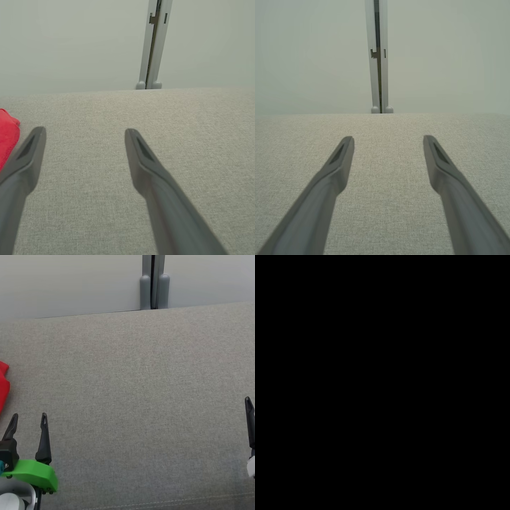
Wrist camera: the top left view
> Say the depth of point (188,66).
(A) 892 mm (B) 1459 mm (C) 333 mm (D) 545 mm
A
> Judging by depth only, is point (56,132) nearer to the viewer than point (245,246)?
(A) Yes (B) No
B
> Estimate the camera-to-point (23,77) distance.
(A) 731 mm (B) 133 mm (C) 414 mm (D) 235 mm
A
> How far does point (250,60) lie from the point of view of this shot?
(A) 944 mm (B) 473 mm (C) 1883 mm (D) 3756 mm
A
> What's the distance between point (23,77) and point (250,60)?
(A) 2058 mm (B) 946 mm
B
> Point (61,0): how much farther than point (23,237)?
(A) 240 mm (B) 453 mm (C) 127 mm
B
